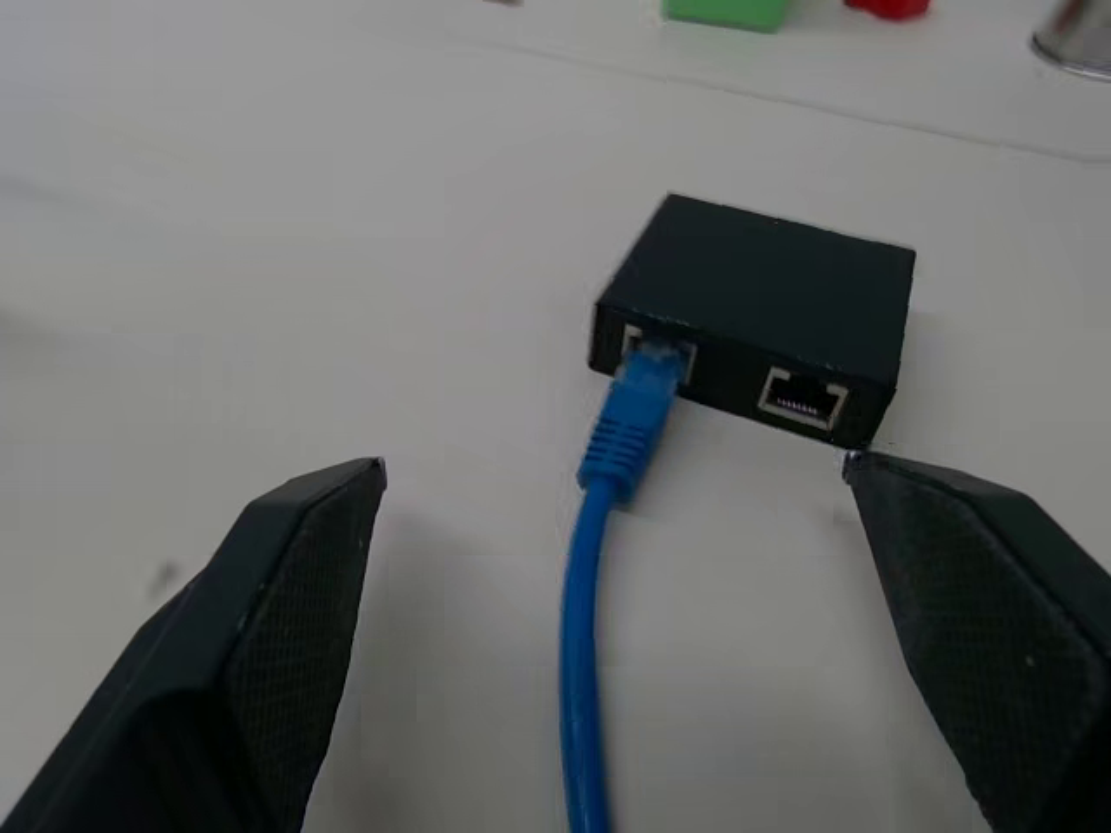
### how far away is the small matte-black box from the camera in this shot
Tell me briefly.
5.3 inches.

### Could you tell me the width of the small matte-black box? Tell me briefly.
2.2 inches wide.

